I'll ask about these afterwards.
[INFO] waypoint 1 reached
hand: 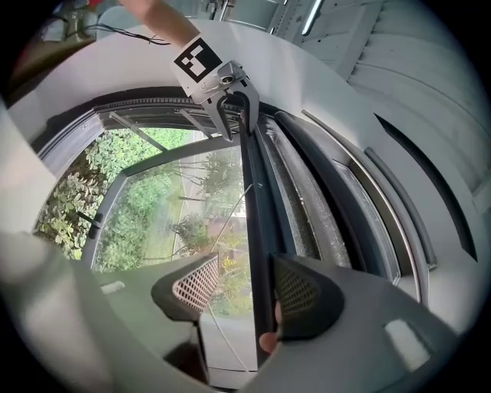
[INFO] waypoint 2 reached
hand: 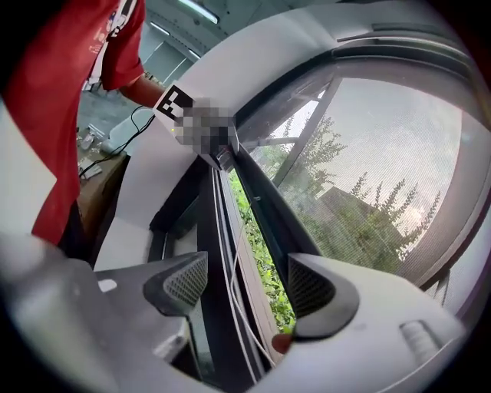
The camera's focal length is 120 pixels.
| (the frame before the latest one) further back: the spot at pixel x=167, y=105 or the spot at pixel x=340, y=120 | the spot at pixel x=340, y=120 |
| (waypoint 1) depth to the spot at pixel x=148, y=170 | 469 mm |
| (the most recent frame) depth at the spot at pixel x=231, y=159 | 267 mm |
